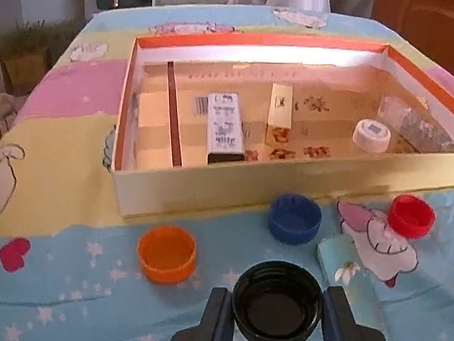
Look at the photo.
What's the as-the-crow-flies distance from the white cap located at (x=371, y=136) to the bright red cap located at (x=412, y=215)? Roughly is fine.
3 inches

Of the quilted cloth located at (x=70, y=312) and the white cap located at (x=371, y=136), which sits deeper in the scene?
the white cap

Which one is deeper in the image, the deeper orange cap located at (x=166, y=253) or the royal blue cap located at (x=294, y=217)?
the royal blue cap

